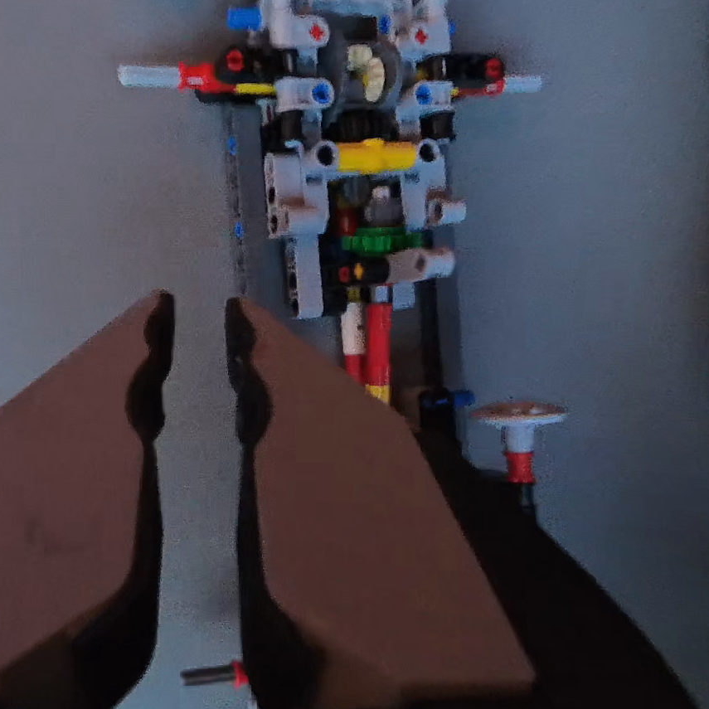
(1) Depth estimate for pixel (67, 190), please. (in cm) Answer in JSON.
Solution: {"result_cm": 17.4}
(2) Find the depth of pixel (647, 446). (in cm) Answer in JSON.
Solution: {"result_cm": 28.7}
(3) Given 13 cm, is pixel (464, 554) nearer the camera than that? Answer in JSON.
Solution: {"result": true}
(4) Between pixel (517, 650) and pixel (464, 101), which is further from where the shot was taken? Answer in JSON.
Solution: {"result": "pixel (464, 101)"}
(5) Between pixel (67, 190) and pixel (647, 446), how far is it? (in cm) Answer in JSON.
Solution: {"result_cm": 23.3}
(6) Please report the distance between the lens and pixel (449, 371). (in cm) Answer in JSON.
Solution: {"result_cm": 22.6}
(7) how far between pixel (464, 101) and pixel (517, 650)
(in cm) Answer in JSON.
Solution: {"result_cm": 20.5}
